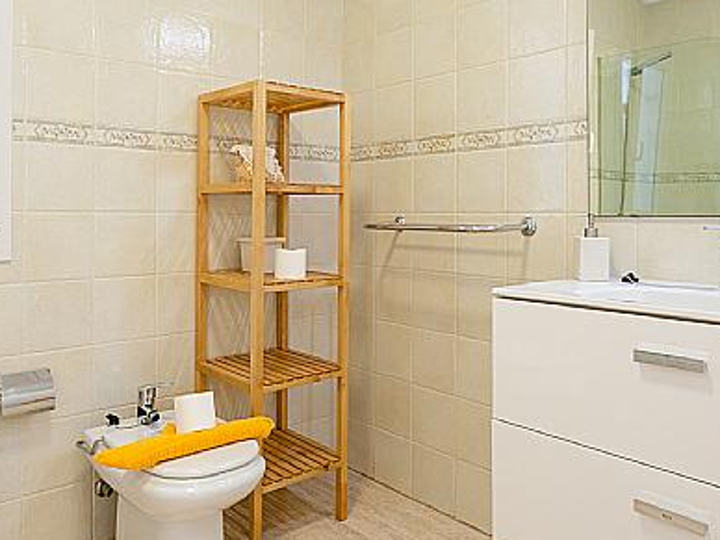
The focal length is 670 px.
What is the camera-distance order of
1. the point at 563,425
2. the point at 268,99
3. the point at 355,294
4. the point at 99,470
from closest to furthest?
the point at 563,425 → the point at 99,470 → the point at 268,99 → the point at 355,294

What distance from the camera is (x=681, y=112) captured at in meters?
1.74

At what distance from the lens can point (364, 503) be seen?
8.09 ft

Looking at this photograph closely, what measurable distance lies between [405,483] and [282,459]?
511mm

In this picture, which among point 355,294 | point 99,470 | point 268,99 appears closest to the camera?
point 99,470

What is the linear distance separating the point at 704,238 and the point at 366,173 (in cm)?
129

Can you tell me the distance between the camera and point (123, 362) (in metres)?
2.17

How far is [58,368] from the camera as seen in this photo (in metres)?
2.02

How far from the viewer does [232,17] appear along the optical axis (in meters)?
2.34

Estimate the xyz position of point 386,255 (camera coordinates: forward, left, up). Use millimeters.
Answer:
(2580, -100, 62)

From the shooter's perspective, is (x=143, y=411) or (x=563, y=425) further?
(x=143, y=411)

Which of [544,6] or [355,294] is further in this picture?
[355,294]

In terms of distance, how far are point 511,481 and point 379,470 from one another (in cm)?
110

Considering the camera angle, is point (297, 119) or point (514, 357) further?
point (297, 119)

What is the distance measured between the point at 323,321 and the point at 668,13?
1.62 meters

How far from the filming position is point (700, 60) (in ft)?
5.56

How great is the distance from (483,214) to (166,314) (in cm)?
111

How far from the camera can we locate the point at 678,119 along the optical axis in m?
1.75

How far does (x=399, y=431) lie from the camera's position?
8.36 feet

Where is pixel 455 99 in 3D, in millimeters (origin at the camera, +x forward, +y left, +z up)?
(2261, -324, 585)

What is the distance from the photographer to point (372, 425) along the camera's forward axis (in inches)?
105

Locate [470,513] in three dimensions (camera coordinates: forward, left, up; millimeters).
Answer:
(2309, -361, -795)

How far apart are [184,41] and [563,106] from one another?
126cm
